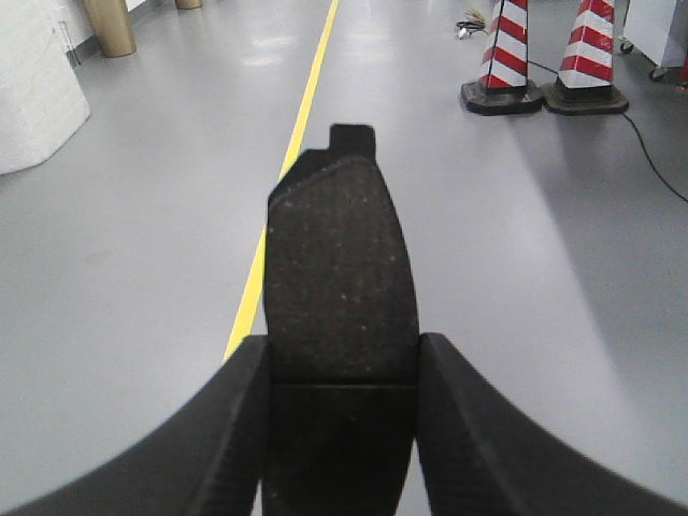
Say which is nearer to the lens: pixel x=561, y=344 or pixel x=286, y=153.
Answer:
Pixel x=561, y=344
Say which is nearer to the lens: pixel x=358, y=486 or pixel x=632, y=426.
Answer:
Pixel x=358, y=486
Say which is nearer to the lens: pixel x=495, y=280 or pixel x=670, y=460.
Answer:
Pixel x=670, y=460
How far does the camera sit from pixel x=84, y=43, in m?
Answer:
3.75 meters
Tell me the distance between pixel x=670, y=460 and pixel x=286, y=153. Report lengths in m.
Answer:
1.80 meters
